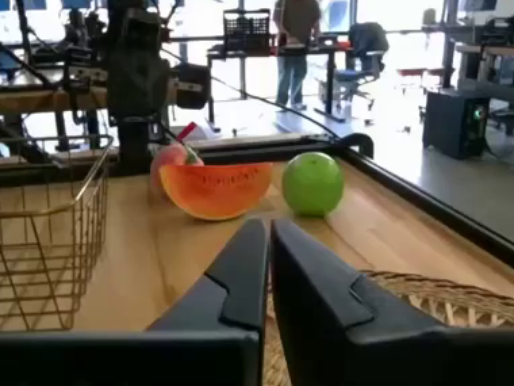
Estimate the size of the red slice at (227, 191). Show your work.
Physical size: about 12.4 cm
Opposite edges: (169, 193), (266, 191)
Apparent size = sqrt((266 - 169)^2 + (193 - 191)^2) = 97 px
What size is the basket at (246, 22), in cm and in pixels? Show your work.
Physical size: about 43.8 cm
Opposite edges: (223, 30), (268, 30)
Apparent size = 268 - 223 = 45 px
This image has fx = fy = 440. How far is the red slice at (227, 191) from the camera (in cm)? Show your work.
Depth = focal length * physical size / apparent size = 440 * 12.4 / 97 = 56.2 cm
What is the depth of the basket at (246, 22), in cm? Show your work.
Depth = focal length * physical size / apparent size = 440 * 43.8 / 45 = 428.3 cm
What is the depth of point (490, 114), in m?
4.04
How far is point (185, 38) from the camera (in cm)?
443.3
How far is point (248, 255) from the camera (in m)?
0.08
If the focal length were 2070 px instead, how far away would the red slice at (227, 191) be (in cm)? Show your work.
Depth = focal length * physical size / apparent size = 2070 * 12.4 / 97 = 264.6 cm
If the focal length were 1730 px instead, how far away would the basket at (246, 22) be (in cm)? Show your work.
Depth = focal length * physical size / apparent size = 1730 * 43.8 / 45 = 1683.9 cm
